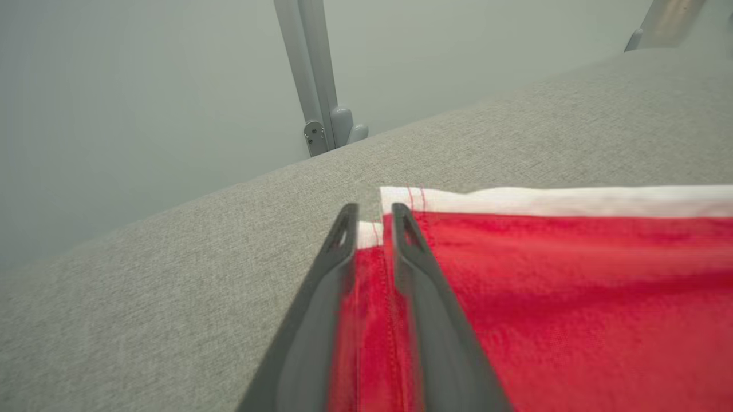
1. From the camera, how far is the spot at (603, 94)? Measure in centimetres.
27.0 centimetres
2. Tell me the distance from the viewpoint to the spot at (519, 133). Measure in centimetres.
22.8 centimetres
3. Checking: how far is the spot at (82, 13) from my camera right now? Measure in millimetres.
281 millimetres
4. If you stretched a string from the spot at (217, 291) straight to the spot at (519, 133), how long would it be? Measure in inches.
9.5 inches
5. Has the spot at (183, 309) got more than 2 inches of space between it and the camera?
yes
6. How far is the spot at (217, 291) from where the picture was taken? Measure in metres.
0.138 metres
